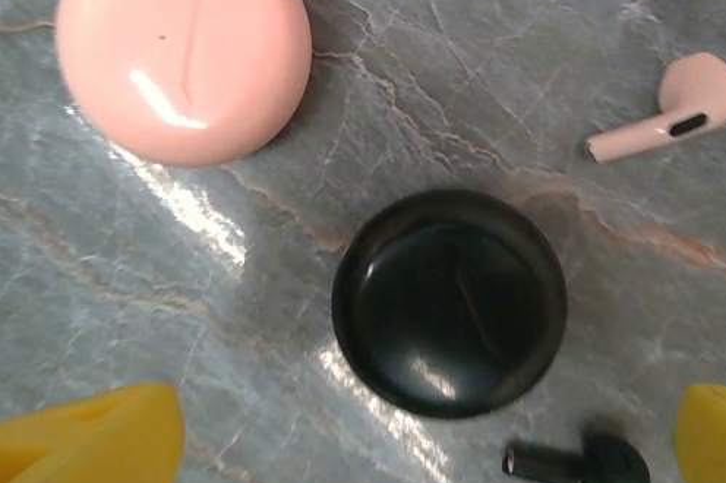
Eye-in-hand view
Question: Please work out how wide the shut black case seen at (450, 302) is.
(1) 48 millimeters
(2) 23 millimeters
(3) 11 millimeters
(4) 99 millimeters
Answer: (1)

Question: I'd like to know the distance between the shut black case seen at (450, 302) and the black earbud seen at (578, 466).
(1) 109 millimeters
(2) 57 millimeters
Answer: (2)

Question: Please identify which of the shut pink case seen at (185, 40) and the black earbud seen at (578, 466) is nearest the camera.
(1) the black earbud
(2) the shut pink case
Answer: (2)

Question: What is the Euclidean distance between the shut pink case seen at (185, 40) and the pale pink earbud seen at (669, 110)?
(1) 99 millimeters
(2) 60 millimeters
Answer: (1)

